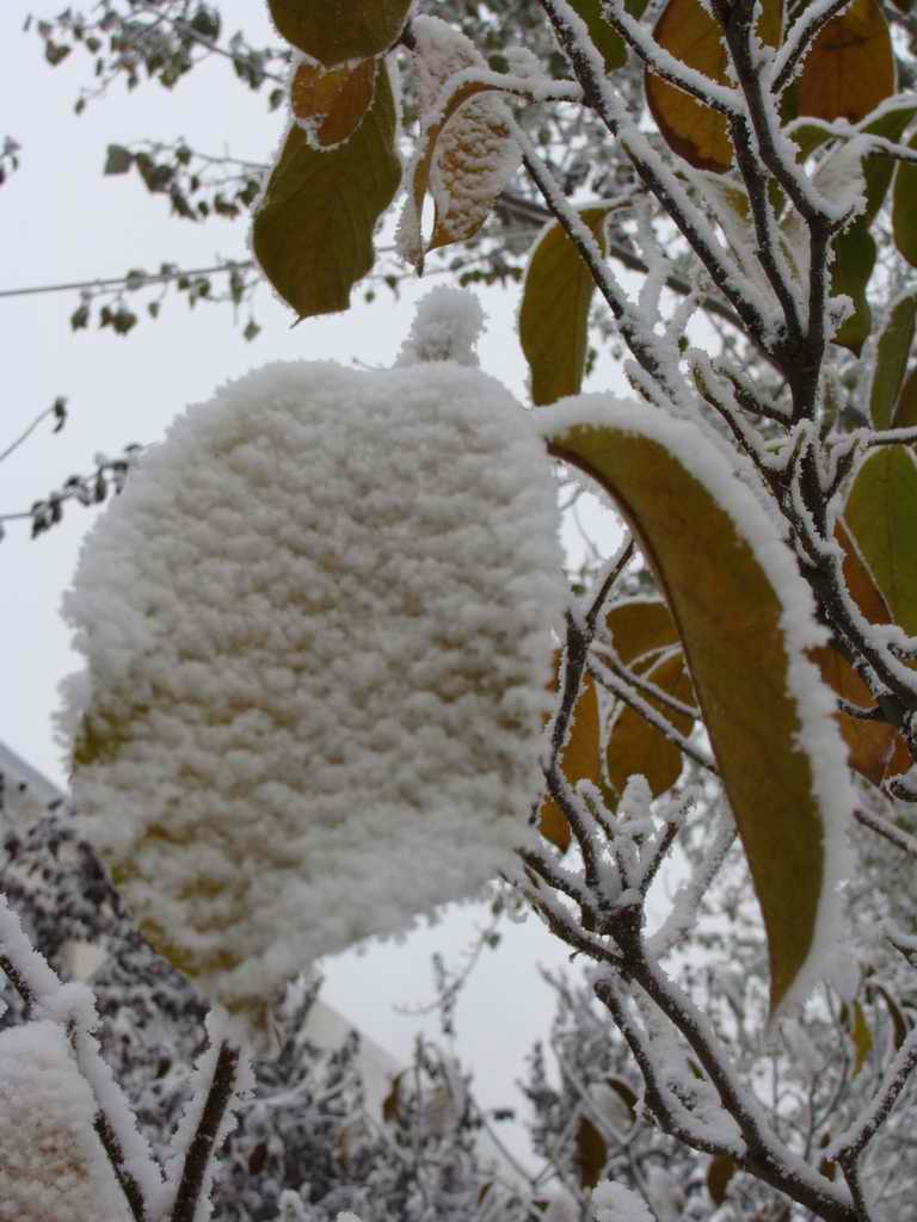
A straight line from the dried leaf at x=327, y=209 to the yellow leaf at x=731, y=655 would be 223 mm long.
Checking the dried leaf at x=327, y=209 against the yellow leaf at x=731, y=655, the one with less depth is the yellow leaf.
